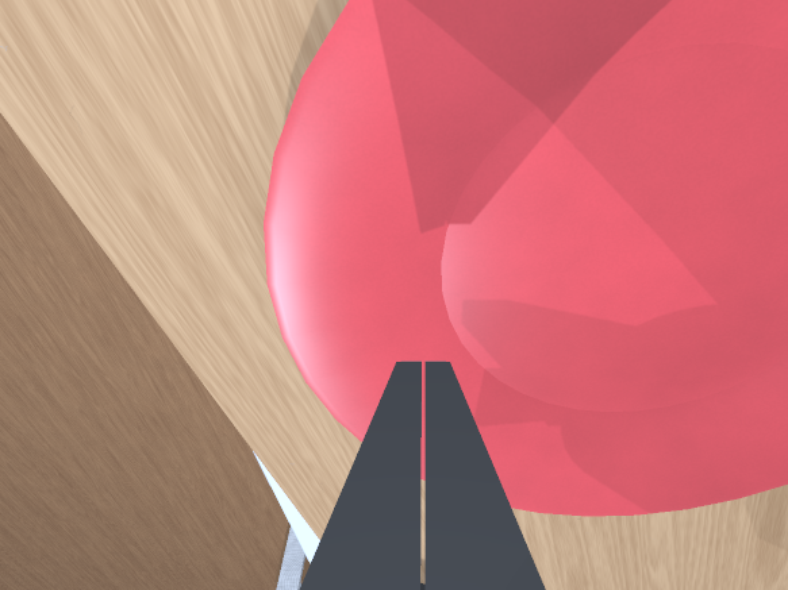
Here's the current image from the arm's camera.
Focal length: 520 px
L/R offset to the plate at (591, 211) from the tips in inches? Use signs: + is right. 1.9
Is my end effector aligned on the spot at (403, 145) inside 0.88 inches? Answer yes or no. no
Compute the lateral displacement of the spot at (307, 501) from the center of the fingertips. [inches] Positive means right. -2.2
